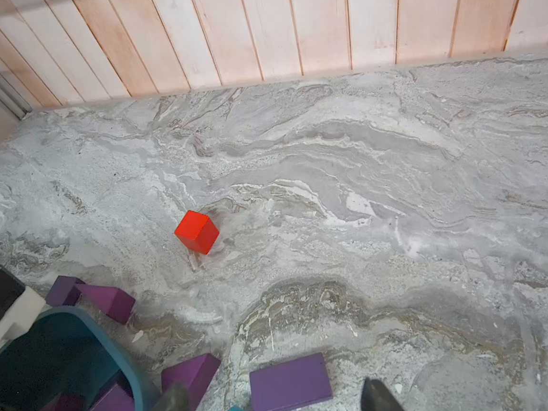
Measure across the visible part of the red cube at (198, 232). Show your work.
Physical size ≈ 4.1 cm
Edge pixels: (180, 222), (215, 242)
Size in the image = √((215 - 180)² + (242 - 222)²) = 40 px
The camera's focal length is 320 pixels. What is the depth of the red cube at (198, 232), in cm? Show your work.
Depth = focal length · physical size / size in the image = 320 · 4.1 / 40 = 32.8 cm
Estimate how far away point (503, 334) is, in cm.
23.7
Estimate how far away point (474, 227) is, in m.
0.287
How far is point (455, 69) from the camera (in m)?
0.406
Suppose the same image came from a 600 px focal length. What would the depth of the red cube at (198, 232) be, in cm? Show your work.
Depth = focal length · physical size / size in the image = 600 · 4.1 / 40 = 61.5 cm
